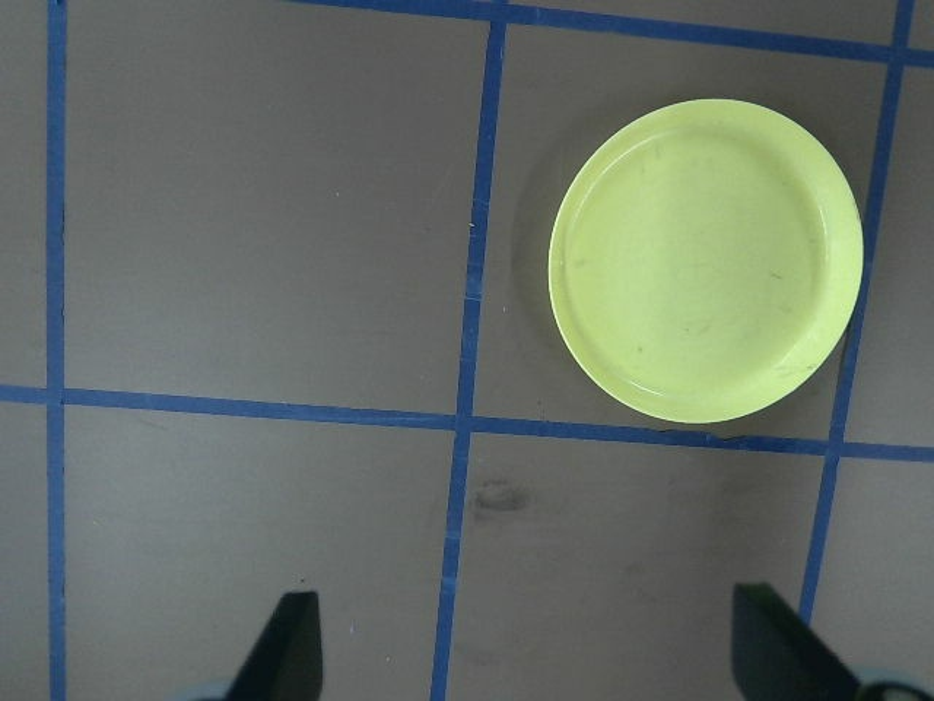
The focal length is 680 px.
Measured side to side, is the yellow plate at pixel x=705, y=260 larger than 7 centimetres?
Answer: yes
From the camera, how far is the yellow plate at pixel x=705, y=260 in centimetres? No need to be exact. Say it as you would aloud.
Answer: forty centimetres
